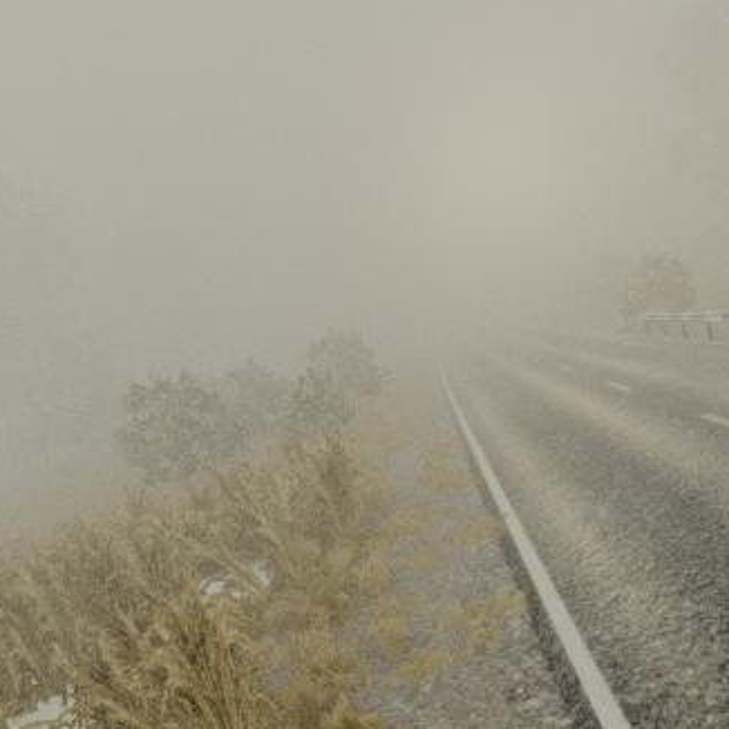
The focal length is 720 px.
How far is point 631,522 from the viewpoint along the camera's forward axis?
794cm

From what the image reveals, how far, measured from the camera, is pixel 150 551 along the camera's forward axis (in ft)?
31.8

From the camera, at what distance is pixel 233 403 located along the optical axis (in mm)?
31438

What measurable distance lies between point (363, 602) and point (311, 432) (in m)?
17.5

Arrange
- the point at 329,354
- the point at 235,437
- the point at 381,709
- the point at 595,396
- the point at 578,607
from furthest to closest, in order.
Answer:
the point at 329,354, the point at 235,437, the point at 595,396, the point at 578,607, the point at 381,709

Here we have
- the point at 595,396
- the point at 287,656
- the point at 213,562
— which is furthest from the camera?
the point at 595,396

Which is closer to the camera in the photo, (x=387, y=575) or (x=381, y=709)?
(x=381, y=709)

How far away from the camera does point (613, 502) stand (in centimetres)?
880

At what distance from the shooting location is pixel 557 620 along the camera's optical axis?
626cm

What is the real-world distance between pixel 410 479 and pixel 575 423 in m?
3.52

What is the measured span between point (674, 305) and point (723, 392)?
16.2 metres

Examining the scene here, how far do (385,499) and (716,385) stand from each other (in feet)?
22.2

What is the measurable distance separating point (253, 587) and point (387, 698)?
4813mm

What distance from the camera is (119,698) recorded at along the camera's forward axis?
6.16 m

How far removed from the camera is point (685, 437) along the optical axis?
34.8 feet

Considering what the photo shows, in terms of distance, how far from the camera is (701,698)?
14.7 ft

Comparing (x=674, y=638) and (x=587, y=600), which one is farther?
(x=587, y=600)

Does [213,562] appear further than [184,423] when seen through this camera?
No

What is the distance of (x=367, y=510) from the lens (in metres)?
12.9

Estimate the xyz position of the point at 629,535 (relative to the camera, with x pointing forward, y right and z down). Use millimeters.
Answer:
(7583, 2927, 1921)

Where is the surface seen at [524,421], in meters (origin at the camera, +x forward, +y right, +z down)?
(15.96, 3.63, 1.39)
